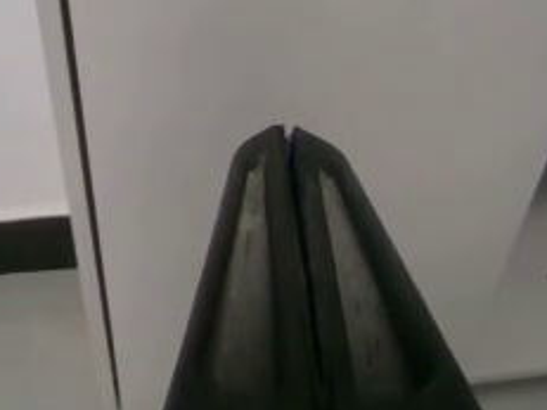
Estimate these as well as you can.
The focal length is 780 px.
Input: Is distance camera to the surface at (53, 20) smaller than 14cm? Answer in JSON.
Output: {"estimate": false}
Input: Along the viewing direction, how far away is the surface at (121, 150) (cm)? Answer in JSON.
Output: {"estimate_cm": 35.8}
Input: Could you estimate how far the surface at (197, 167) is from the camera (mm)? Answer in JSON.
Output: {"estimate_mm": 376}
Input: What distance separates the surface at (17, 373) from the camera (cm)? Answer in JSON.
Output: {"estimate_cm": 73.6}
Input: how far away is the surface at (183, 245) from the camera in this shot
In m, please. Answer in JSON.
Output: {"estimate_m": 0.411}
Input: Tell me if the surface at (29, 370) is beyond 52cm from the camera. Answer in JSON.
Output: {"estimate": true}
